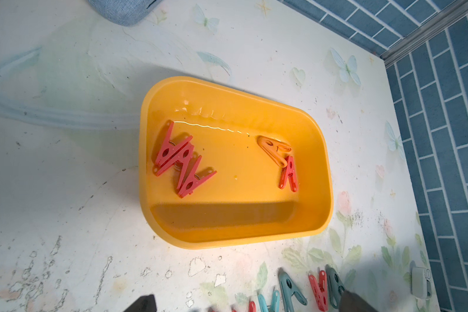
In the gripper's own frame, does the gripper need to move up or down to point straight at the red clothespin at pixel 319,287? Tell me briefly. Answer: The gripper should go down.
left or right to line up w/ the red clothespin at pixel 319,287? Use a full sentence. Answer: To center on the red clothespin at pixel 319,287, the arm must translate right.
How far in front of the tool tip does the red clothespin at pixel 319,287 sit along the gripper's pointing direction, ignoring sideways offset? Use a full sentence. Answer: The fingertips would draw level with the red clothespin at pixel 319,287 after a forward move of 0.148 meters.
